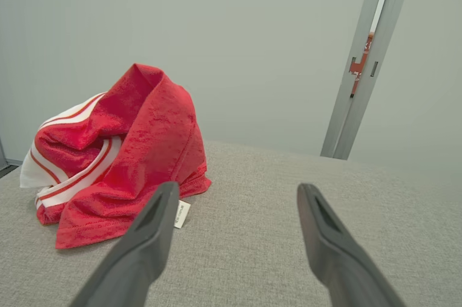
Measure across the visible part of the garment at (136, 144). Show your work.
Physical size ≈ 16.6 cm
Opposite edges: (35, 198), (194, 114)
Apparent size = √((194 − 35)² + (198 − 114)²) = 180 px
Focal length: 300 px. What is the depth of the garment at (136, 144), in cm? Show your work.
Depth = focal length × physical size ÷ apparent size = 300 × 16.6 ÷ 180 = 27.7 cm
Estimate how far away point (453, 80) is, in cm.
67.8
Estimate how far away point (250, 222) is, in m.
0.308
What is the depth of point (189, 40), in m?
0.702
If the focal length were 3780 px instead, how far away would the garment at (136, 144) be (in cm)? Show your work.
Depth = focal length × physical size ÷ apparent size = 3780 × 16.6 ÷ 180 = 348.6 cm
